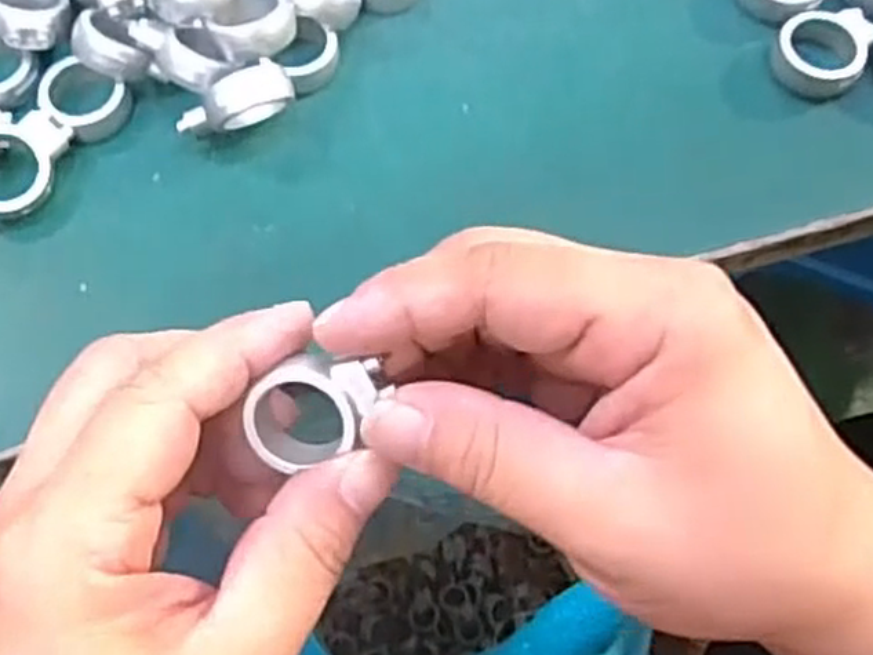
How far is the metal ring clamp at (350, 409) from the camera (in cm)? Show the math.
Edges: (248, 390), (391, 390)
Physical span: about 3.1 cm
Span in the image = 391 - 248 = 143 px
Focal length: about 990 px
Distance from the camera = focal length * physical span / span in the image = 990 * 3.1 / 143 = 21.5 cm
